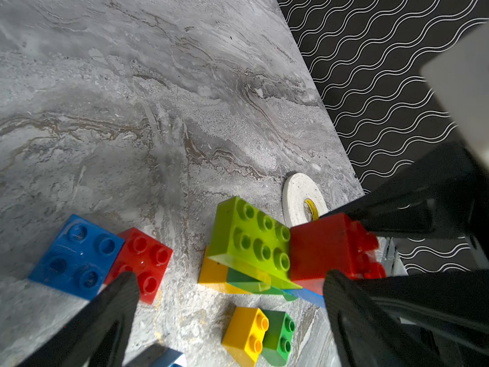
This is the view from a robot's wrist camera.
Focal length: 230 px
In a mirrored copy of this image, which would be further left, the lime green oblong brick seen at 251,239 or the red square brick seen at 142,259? the lime green oblong brick
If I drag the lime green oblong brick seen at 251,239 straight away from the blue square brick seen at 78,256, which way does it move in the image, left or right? right
